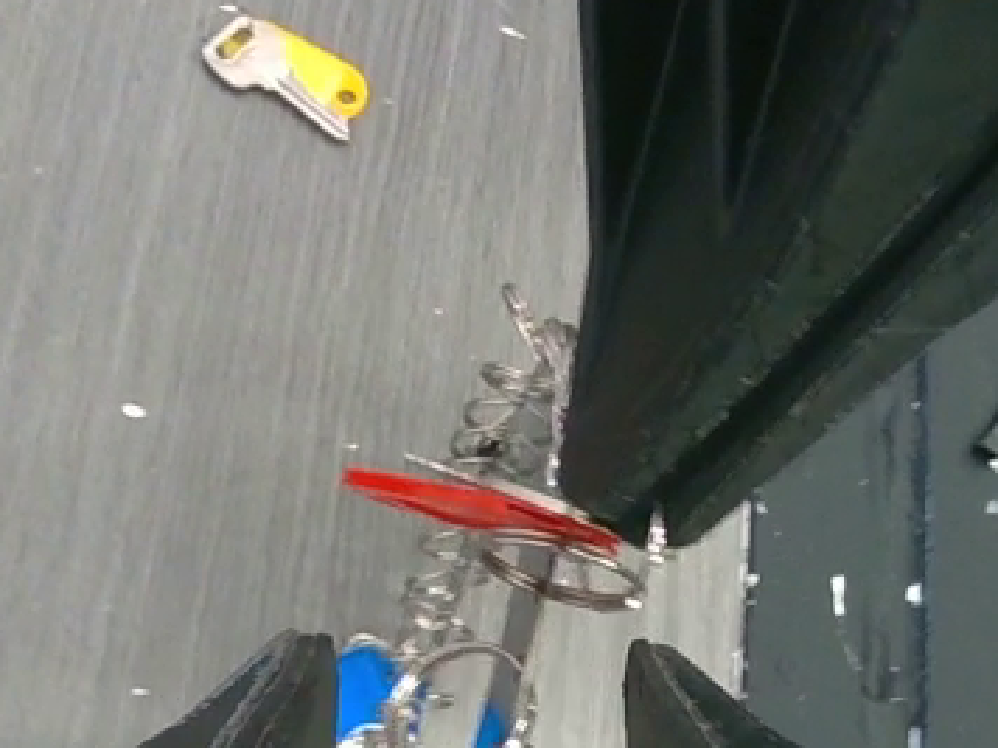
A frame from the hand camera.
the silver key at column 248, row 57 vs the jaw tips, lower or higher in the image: Higher.
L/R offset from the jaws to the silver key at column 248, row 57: Left by 7.5 cm.
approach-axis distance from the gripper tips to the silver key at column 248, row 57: 25.6 cm.
